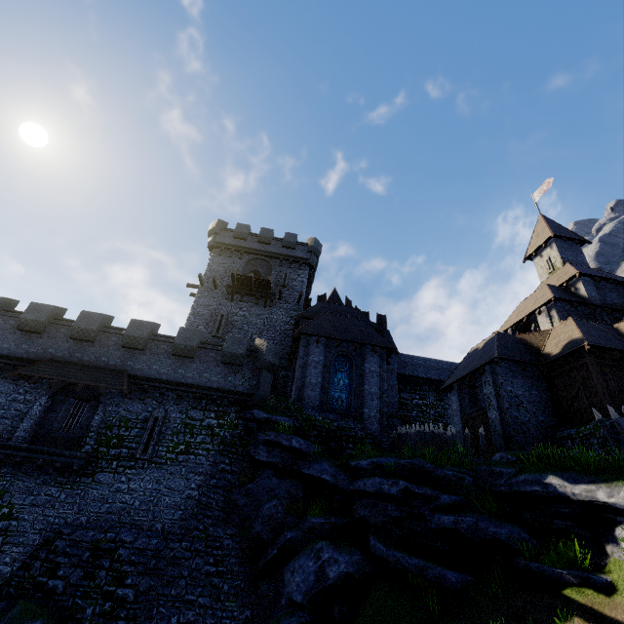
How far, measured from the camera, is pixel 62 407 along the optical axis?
17.6 metres

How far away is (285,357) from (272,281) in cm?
788

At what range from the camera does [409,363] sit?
35.2 m

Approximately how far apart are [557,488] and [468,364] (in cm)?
1292

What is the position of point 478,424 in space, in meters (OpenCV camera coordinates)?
(10.65, 7.21, 19.98)

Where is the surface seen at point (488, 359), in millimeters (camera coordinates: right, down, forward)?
(11096, 2965, 19562)

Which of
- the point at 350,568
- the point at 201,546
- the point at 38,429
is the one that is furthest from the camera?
the point at 38,429

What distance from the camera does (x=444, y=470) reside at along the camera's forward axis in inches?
518

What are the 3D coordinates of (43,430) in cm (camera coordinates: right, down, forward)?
(-1453, 641, 1688)

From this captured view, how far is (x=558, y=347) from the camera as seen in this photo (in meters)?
18.8

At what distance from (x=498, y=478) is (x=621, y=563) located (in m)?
3.77

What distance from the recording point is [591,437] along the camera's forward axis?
15.1 m

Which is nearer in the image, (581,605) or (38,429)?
(581,605)

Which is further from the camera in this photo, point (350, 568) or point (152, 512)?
point (152, 512)

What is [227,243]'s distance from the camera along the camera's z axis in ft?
103

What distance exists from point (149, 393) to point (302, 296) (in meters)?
15.9

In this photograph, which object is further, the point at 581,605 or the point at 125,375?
the point at 125,375

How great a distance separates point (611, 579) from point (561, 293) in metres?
20.7

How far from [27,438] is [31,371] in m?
3.43

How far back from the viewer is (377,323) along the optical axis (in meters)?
32.6

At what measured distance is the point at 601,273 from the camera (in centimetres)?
2620

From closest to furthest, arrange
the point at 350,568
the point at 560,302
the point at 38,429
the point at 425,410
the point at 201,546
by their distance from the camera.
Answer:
the point at 350,568, the point at 201,546, the point at 38,429, the point at 560,302, the point at 425,410

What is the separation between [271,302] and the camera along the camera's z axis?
29.0 meters
